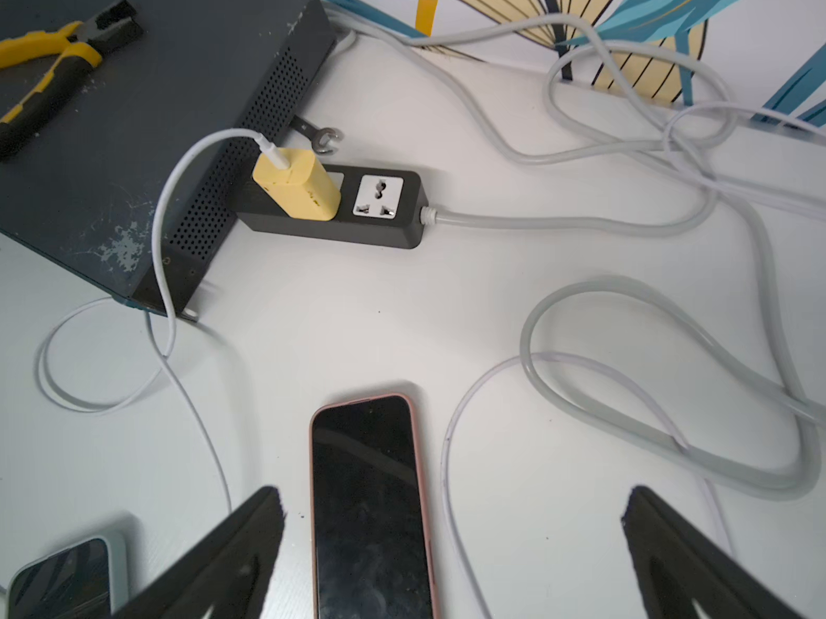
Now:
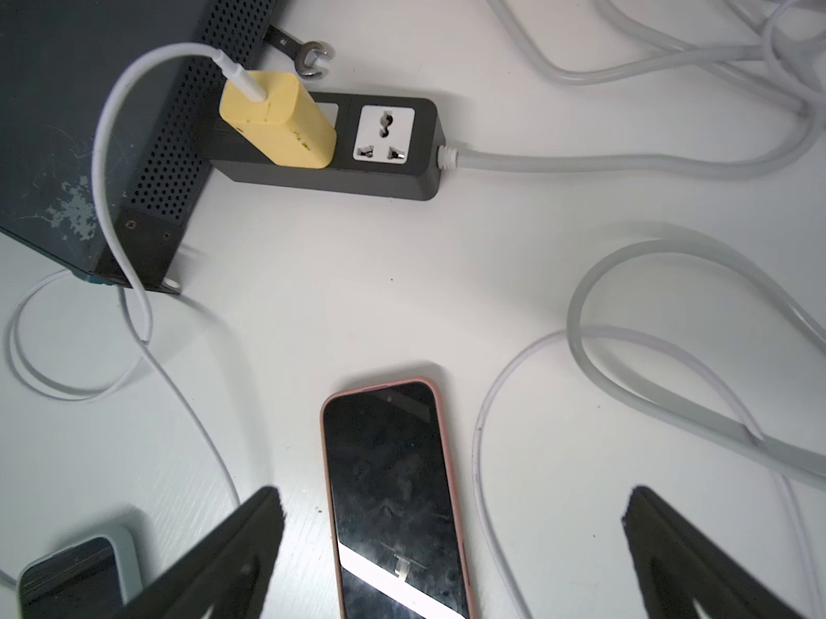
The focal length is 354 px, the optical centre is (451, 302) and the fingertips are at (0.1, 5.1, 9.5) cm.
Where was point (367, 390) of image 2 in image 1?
[352, 403]
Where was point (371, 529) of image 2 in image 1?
[347, 529]
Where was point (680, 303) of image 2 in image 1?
[614, 334]
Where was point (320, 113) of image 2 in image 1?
[329, 179]
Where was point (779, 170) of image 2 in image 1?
[687, 231]
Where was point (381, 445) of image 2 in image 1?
[361, 452]
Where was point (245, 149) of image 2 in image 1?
[267, 204]
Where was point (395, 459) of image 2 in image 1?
[372, 465]
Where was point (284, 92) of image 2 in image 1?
[303, 162]
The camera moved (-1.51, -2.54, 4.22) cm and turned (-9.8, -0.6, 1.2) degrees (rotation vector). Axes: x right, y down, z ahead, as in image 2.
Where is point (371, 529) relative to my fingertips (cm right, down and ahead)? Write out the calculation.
Match in image 1: (347, 529)
Lens distortion: small
Without the rotation = (347, 529) rotated by (9.8, 0.6, -1.2) degrees = (364, 453)
Parallax in y = 453 - 529 = -76 px
Pixels from centre = 453 - 302 = 151 px
Depth = (focal length * move down - pixels from centre * move ahead) / parallax = (354 * (-2.54) - 151 * 4.22) / (-76) = (-899.16 - 637.22) / (-76) = -1536.38 / (-76) = 20.2 cm
Right of the camera: about -4.6 cm
Down from the camera: about 12.0 cm
Offset = (right, down, depth) - fingertips = (-4.6, 12.0, 20.2) - (0.1, 5.1, 9.5) = (-4.7, 6.9, 10.7) cm
Between the fingers? no
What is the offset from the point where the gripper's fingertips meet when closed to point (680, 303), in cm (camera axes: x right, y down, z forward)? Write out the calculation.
Match in image 1: (614, 334)
Lens distortion: small
Without the rotation = (614, 334) rotated by (9.8, 0.6, -1.2) degrees = (619, 270)
Parallax in x = 619 - 680 = -61 px
Pixels from centre = 619 - 451 = 168 px
Depth = (focal length * move right - pixels from centre * move ahead) / parallax = (354 * (-1.51) - 168 * 4.22) / (-61) = (-534.54 - 708.96) / (-61) = -1243.5 / (-61) = 20.4 cm
Right of the camera = (x - centre x) * depth / focal length = (680 - 451) * 20.4 / 354 = 13.2 cm
Down from the camera = (y - centre y) * depth / focal length = (303 - 302) * 20.4 / 354 = 0.1 cm
Offset = (right, down, depth) - fingertips = (13.2, 0.1, 20.4) - (0.1, 5.1, 9.5) = (13.1, -5.0, 10.9) cm
Between the fingers? no
